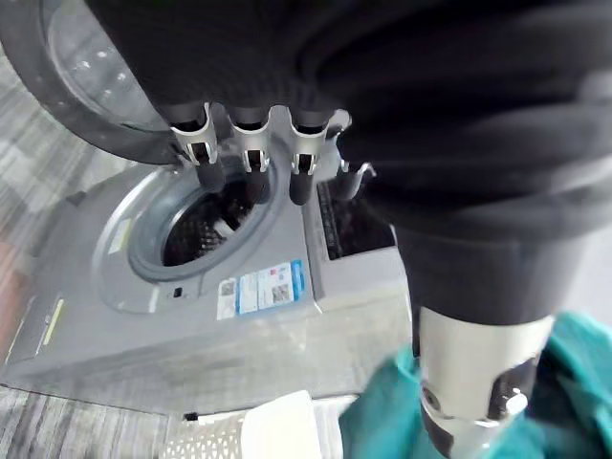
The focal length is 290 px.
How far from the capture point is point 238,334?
1.355 feet

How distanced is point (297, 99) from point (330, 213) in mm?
318

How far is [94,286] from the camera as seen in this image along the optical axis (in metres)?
0.52

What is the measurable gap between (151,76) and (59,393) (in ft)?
2.43

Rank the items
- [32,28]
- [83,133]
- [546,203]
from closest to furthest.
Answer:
1. [546,203]
2. [32,28]
3. [83,133]

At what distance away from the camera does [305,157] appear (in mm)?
175

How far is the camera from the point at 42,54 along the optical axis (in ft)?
1.60

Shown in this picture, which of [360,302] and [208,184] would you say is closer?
[208,184]

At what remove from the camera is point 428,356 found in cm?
9.2

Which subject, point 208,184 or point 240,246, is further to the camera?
point 240,246

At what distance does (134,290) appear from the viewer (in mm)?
474

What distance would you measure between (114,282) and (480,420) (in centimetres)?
57.4

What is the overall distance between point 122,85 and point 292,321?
564 mm

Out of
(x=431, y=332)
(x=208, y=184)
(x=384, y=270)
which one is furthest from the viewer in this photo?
(x=384, y=270)

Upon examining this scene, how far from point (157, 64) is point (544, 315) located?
0.367 ft

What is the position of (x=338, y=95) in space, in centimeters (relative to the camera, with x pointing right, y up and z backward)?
(0.5, 3.2, -6.3)

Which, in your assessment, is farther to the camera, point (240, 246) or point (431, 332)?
point (240, 246)

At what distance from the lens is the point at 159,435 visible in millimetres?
824

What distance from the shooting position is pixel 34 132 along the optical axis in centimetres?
76.6

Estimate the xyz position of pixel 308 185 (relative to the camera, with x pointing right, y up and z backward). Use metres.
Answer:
(-0.004, 0.039, -0.209)

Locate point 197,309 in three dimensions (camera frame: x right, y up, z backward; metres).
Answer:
(-0.163, -0.098, -0.404)

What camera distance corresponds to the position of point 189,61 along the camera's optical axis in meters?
0.07
